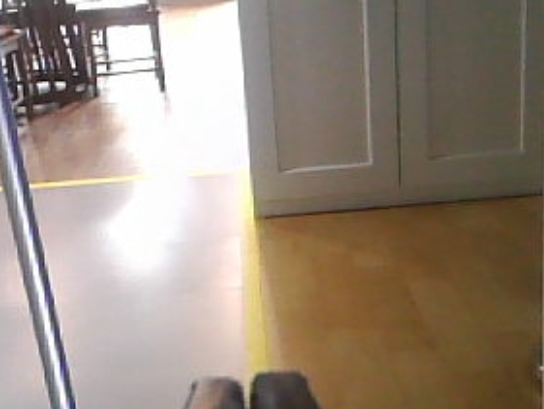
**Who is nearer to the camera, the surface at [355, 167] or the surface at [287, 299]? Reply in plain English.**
Of the surface at [355, 167] and the surface at [287, 299], the camera is closer to the surface at [287, 299].

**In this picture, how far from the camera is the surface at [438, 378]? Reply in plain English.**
The scene depth at the surface at [438, 378] is 2.02 metres.

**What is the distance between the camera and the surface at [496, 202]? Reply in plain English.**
The surface at [496, 202] has a depth from the camera of 2.98 metres.

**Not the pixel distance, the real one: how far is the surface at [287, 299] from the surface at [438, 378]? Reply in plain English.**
The surface at [287, 299] and the surface at [438, 378] sit about 0.57 metres from each other.

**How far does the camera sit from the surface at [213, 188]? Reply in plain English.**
The scene depth at the surface at [213, 188] is 3.43 metres.

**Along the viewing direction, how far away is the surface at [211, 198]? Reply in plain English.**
The camera is separated from the surface at [211, 198] by 3.33 metres.

